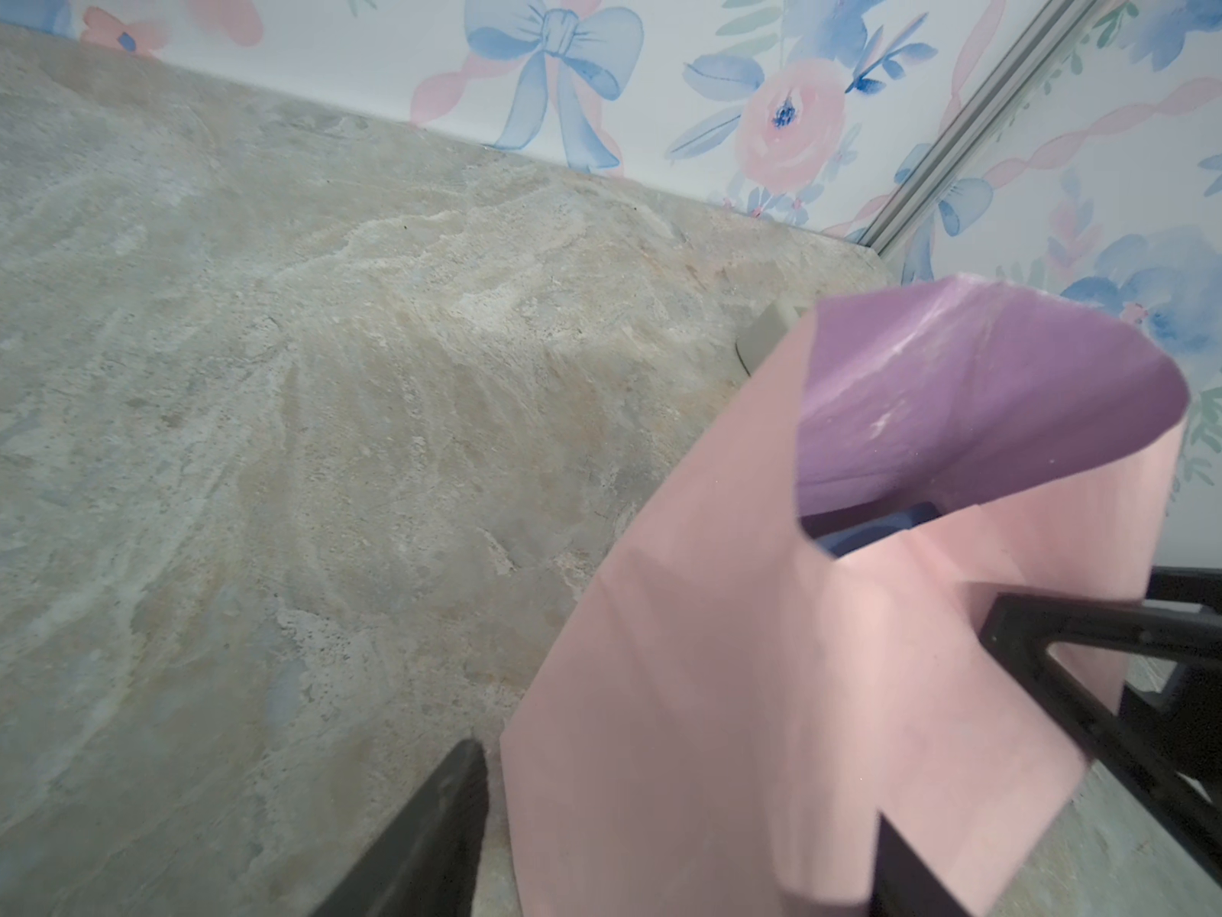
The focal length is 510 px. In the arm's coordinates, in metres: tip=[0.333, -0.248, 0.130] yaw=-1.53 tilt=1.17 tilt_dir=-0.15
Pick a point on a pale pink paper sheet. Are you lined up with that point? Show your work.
Pale pink paper sheet: at (784, 743)
Where the gripper would land if it went straight down: (511, 825)
Gap right in the picture: about 0.007 m
Gap up in the picture: about -0.002 m
Picture right, in the arm's axes = (cos(yaw), sin(yaw)) = (cos(-1.53), sin(-1.53)) = (0.041, -0.999)
Picture up, in the arm's axes = (-sin(yaw), cos(yaw)) = (0.999, 0.041)
Move = gap right * picture right + gap up * picture up = 0.007 * (0.041, -0.999) + (-0.002) * (0.999, 0.041) = (-0.002, -0.007) m
Target = tip + move = (0.333, -0.248) + (-0.002, -0.007) = (0.331, -0.255) m
Length of the move = sqrt((-0.002)^2 + (-0.007)^2) = 0.007 m
Lined up (within 0.02 m)? 0.007 < 0.02, so yes
